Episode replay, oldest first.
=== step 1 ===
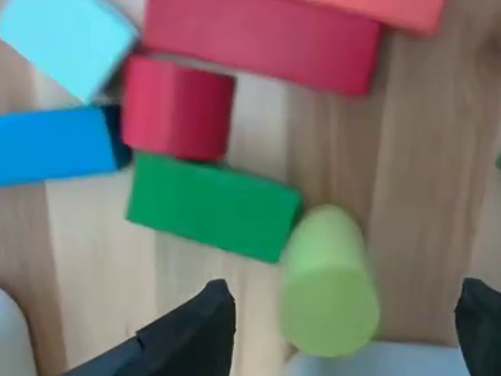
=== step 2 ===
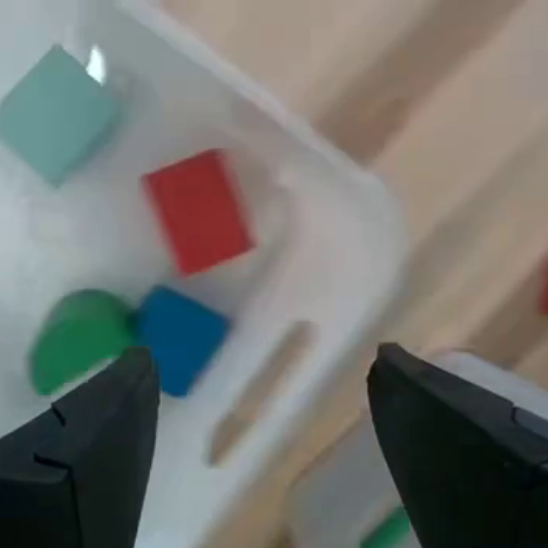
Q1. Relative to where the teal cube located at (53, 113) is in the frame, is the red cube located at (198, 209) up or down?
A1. Down

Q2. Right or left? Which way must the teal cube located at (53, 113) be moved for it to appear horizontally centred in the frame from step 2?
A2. Right

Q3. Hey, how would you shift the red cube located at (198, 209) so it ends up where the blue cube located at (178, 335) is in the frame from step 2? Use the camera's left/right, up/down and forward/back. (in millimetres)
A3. 8 mm left, 46 mm down, 13 mm forward

